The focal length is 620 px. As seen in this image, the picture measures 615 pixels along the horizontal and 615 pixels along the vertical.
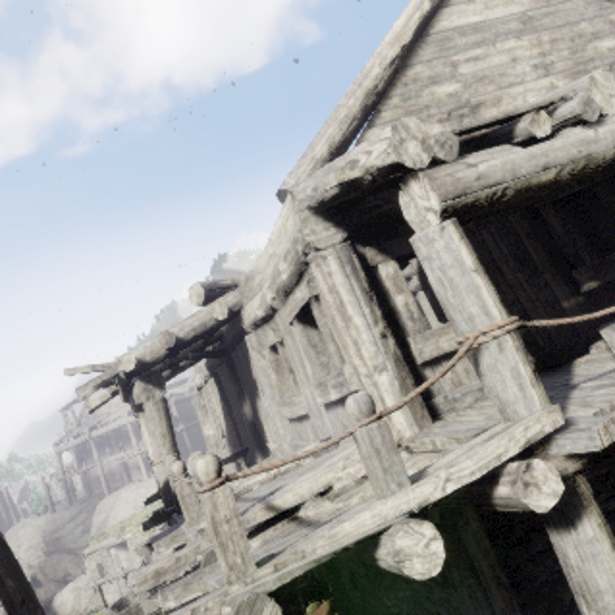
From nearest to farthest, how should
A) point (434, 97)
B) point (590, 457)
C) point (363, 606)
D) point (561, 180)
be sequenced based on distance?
point (590, 457), point (561, 180), point (434, 97), point (363, 606)

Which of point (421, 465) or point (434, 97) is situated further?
point (434, 97)

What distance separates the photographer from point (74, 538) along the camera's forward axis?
45.0 metres

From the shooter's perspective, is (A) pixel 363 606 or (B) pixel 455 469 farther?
(A) pixel 363 606

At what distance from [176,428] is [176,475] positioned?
3983 centimetres

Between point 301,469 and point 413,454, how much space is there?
2014 mm

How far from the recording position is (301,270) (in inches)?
305

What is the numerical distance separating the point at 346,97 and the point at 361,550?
584 centimetres

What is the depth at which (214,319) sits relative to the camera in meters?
11.1

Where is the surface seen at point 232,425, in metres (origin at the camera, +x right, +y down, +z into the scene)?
(-1.91, 2.98, 15.60)

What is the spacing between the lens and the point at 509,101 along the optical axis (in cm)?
881

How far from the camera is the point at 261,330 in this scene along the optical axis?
1093cm

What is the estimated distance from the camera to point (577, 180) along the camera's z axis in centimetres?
565

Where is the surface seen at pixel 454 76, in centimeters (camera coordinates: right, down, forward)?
(204, -322, 864)

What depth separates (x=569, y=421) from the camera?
15.0 feet

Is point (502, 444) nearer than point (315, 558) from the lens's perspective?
No

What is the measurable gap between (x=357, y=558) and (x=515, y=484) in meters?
1.26

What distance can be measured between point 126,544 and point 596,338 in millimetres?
28032

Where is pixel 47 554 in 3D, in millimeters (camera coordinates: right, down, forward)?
(-19360, 18340, 45482)

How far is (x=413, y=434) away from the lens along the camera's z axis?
6323mm

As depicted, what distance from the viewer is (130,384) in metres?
12.7

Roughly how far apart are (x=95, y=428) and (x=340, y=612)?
42.2 m

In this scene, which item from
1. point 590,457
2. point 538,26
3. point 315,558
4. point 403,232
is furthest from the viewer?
point 538,26
